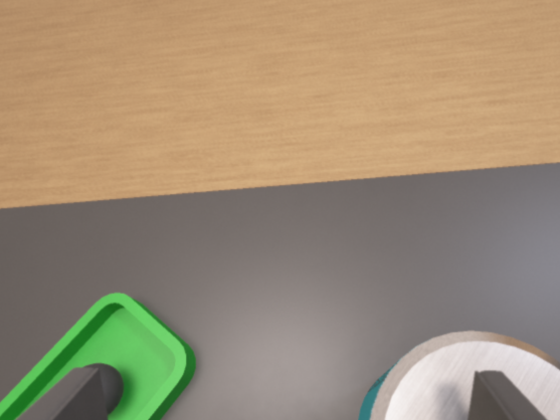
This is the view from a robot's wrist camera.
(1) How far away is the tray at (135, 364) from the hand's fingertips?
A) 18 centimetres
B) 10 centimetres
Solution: A
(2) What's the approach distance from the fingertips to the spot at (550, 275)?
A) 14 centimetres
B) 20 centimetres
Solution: A
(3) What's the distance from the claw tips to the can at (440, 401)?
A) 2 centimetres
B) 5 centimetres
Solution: B
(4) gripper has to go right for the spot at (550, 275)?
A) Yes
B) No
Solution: A
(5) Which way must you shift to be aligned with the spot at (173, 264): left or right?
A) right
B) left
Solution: B
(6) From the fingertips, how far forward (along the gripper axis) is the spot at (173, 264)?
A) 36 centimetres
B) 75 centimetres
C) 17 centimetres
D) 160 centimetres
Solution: C
